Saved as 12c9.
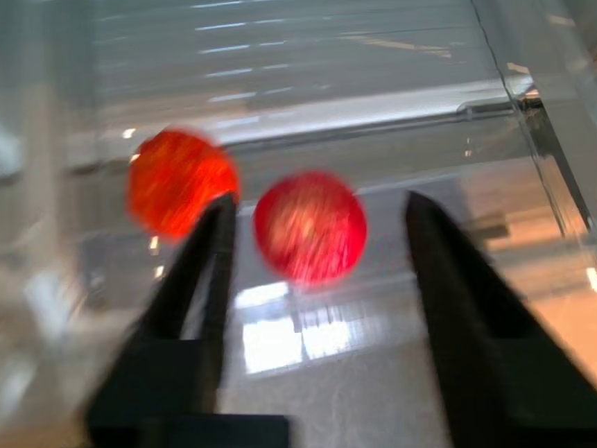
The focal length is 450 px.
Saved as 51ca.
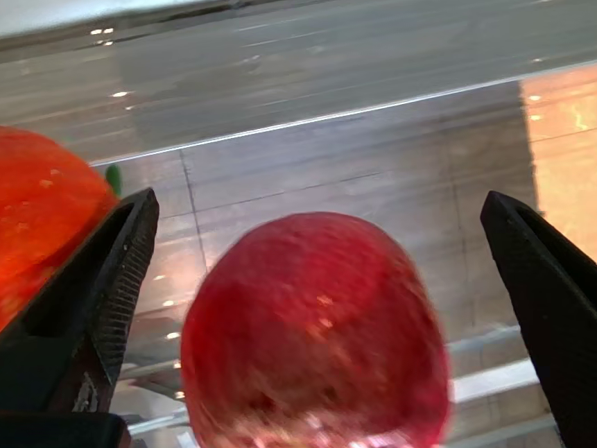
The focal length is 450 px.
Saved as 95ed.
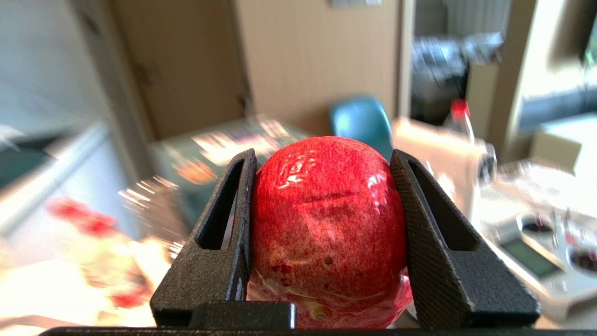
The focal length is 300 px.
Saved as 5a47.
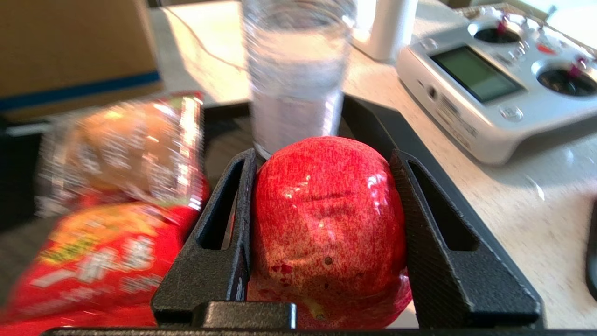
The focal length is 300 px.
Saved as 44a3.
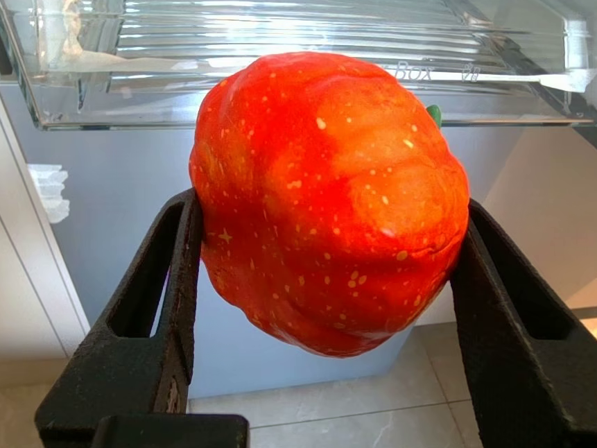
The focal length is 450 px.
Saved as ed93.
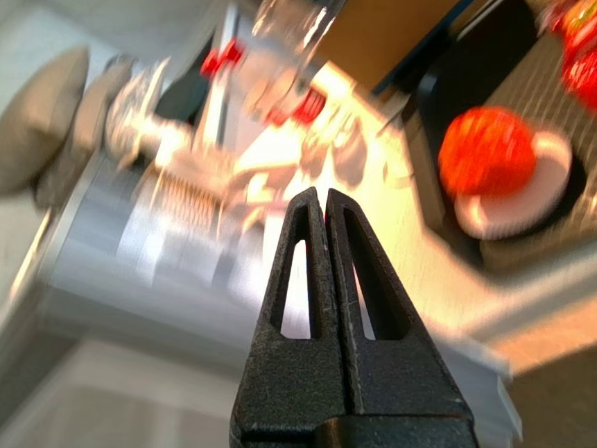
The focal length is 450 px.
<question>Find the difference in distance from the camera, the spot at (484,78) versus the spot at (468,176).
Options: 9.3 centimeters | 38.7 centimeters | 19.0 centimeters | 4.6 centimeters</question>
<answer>9.3 centimeters</answer>
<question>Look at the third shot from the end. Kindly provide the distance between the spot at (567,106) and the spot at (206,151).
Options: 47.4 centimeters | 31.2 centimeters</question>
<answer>31.2 centimeters</answer>
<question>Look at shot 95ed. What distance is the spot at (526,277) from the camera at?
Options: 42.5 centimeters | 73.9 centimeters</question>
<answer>42.5 centimeters</answer>
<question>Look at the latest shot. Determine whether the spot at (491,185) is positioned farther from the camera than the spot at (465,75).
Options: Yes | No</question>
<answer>No</answer>
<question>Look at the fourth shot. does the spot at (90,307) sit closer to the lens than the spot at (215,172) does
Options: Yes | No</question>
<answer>Yes</answer>
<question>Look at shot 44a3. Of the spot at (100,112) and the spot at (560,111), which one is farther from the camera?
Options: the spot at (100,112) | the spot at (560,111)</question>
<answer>the spot at (560,111)</answer>
